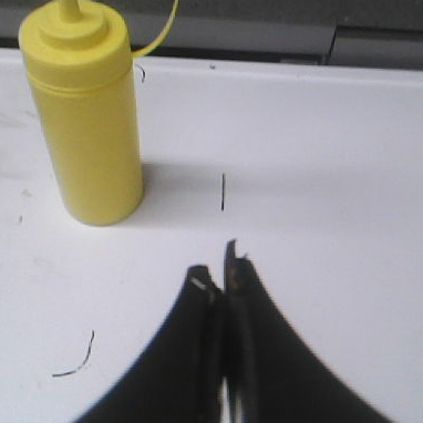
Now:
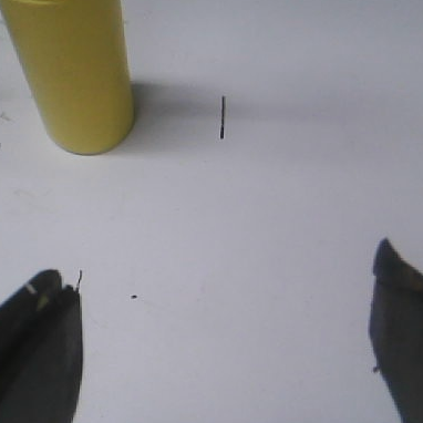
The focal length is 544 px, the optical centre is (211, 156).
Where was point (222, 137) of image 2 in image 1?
[222, 209]
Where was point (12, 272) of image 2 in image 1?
[29, 335]
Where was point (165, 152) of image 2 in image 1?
[170, 224]
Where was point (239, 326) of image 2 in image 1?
hidden
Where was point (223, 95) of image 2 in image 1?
[223, 173]
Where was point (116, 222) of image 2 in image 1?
[125, 287]
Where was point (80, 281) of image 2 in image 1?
[92, 340]
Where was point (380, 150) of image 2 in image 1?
[364, 222]
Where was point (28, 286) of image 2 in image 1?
on the gripper
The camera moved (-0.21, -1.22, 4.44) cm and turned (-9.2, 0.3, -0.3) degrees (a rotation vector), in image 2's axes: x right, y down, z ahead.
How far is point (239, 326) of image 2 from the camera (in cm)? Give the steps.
Match in image 1: hidden, so can't triangulate
Depth ≈ 32.4 cm
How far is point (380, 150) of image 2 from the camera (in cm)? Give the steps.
Match in image 1: (364, 222)
Lens distortion: small
Without the rotation = (364, 222) rotated by (9.2, -0.3, 0.3) degrees = (360, 135)
Parallax in x = 360 - 380 = -20 px
Pixels from centre = 360 - 211 = 149 px
Depth = (focal length × move right - pixels from centre × move ahead) / parallax = (544 × (-0.21) - 149 × 4.44) / (-20) = (-114.24 - 661.56) / (-20) = -775.8 / (-20) = 38.8 cm
